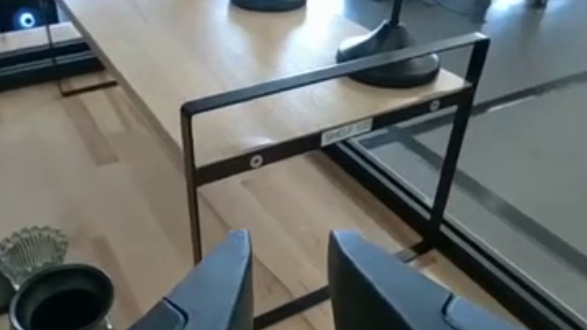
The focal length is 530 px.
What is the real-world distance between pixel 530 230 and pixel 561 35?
1.836 m

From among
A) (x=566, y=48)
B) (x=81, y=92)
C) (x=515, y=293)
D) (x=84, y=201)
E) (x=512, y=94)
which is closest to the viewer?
(x=515, y=293)

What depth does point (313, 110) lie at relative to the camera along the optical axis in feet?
1.038

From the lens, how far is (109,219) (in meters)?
0.442

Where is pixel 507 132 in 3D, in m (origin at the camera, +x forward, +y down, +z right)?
(2.264, -0.135, 0.871)

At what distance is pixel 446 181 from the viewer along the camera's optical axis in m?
0.407

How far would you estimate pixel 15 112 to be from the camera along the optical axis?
57.3cm

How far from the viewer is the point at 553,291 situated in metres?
1.567

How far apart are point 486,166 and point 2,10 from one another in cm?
192.0

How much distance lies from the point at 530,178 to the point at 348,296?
209.5 centimetres

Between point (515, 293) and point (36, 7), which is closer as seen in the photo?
point (515, 293)

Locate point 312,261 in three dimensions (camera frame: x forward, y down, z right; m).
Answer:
(0.419, 0.075, 0.014)

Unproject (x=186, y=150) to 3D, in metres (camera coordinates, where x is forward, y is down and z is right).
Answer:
(0.259, -0.007, -0.053)

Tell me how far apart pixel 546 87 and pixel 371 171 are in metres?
2.416

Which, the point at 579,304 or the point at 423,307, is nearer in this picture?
the point at 423,307

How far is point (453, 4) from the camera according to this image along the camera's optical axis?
3435 mm

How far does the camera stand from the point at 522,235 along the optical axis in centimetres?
174.8

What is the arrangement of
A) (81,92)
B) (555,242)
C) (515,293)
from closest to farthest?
1. (515,293)
2. (81,92)
3. (555,242)

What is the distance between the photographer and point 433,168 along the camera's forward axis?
2.022 meters

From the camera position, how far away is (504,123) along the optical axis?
2313mm

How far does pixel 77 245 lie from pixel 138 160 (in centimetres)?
12.3

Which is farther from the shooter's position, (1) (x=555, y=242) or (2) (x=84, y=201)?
(1) (x=555, y=242)

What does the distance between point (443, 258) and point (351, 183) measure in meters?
0.114
